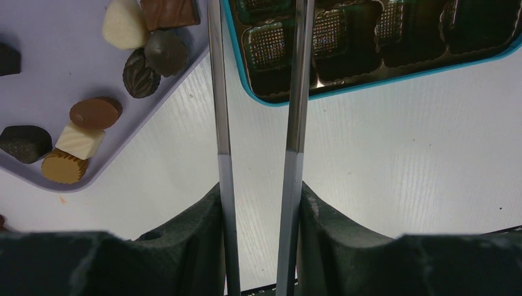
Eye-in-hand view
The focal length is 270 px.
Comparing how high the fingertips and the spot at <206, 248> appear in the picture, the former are higher.
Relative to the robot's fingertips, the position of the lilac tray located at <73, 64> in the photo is higher.
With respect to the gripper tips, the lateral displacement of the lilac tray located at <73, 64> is 138 mm to the left.
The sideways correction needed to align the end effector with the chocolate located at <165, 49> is 64 mm to the left.
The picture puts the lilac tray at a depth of 194 mm.
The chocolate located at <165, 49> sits 177 mm from the camera.
